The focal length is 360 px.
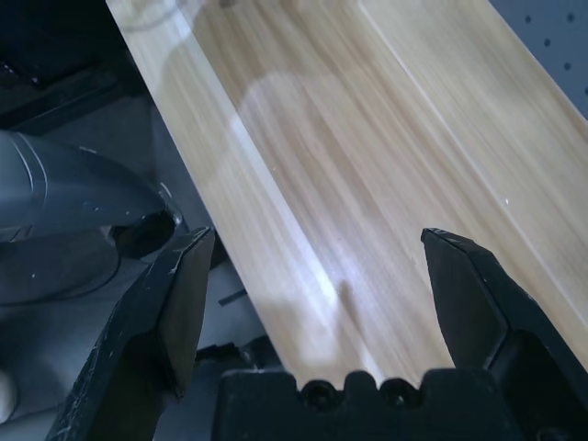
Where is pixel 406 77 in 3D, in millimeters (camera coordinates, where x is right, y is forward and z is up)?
(93, 290, 112)

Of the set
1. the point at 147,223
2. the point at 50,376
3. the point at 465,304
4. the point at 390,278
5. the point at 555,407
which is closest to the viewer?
the point at 555,407

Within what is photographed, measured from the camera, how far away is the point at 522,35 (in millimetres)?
292

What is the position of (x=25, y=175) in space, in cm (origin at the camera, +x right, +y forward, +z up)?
(-23.0, 31.3, 3.7)

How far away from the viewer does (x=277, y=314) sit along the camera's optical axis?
0.243m

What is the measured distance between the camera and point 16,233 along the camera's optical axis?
1.120 feet

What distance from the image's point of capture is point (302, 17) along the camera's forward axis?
1.001 ft

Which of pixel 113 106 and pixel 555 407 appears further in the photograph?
pixel 113 106

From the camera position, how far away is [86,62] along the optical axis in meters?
0.969

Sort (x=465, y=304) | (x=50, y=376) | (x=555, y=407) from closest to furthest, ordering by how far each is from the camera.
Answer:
(x=555, y=407), (x=465, y=304), (x=50, y=376)

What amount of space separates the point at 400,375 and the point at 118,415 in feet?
0.675

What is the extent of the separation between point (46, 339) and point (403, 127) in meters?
0.929

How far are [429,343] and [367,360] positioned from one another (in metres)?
0.043

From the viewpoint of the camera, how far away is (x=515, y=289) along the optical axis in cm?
8.7

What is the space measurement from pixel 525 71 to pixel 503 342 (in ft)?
0.960

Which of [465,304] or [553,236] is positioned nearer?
[465,304]

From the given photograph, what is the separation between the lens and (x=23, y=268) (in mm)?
877

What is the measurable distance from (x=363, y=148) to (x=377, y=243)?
7.3cm

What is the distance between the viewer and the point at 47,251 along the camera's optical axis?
34.88 inches

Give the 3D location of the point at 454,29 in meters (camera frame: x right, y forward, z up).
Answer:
(0.137, 0.301, 0.156)

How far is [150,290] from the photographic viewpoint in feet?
0.292

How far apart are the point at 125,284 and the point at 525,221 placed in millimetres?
840

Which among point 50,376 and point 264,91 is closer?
point 264,91
